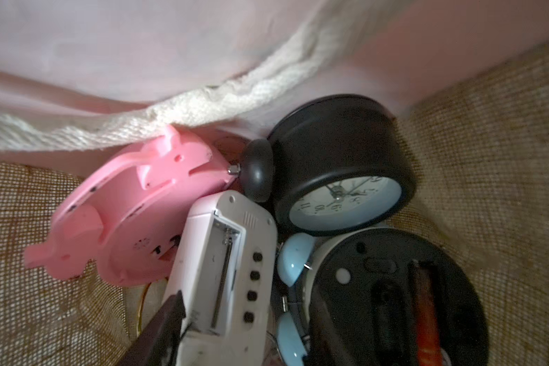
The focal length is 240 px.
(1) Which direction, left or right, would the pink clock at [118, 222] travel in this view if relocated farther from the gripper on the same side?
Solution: left
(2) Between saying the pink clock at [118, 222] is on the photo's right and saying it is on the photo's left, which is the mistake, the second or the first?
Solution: the first
